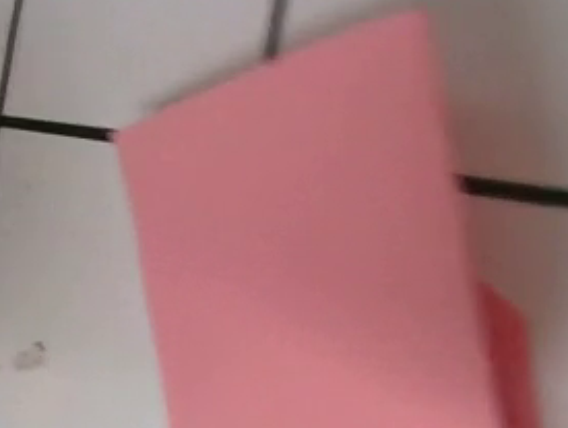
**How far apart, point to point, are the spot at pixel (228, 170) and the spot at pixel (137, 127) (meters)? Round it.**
About 0.03 meters apart.

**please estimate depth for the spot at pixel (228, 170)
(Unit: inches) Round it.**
Depth: 8 inches.

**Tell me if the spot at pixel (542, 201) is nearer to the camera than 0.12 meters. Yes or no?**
No

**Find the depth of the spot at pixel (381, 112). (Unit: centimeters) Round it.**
About 17 centimeters from the camera.

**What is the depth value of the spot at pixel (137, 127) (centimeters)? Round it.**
21 centimeters from the camera.

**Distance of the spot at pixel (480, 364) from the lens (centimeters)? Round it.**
About 16 centimeters from the camera.

